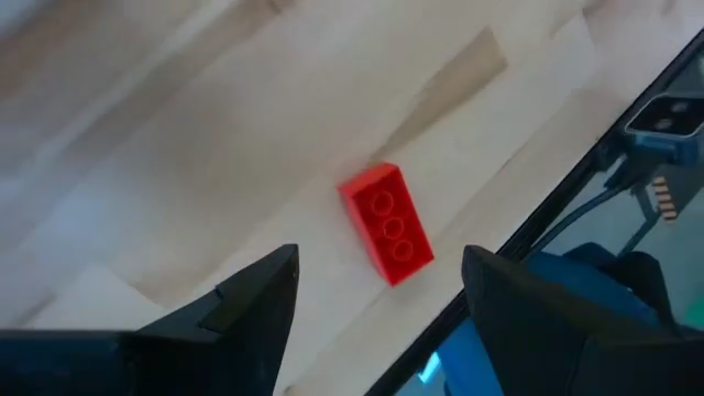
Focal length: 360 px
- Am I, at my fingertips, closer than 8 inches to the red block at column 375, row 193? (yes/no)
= yes
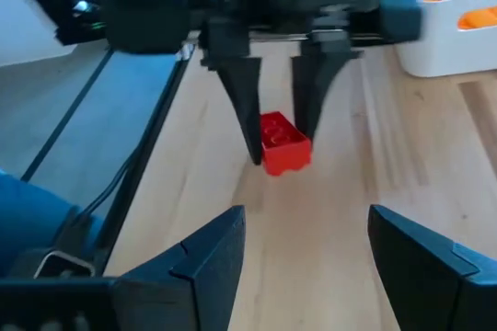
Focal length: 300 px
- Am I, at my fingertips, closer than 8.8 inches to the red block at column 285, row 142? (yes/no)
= yes
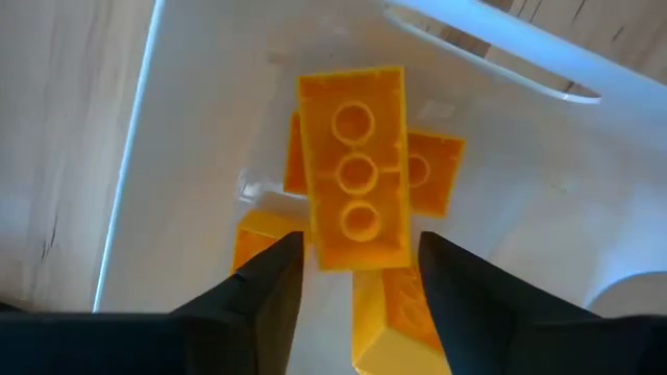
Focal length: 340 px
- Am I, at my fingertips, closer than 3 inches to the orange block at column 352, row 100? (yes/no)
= yes
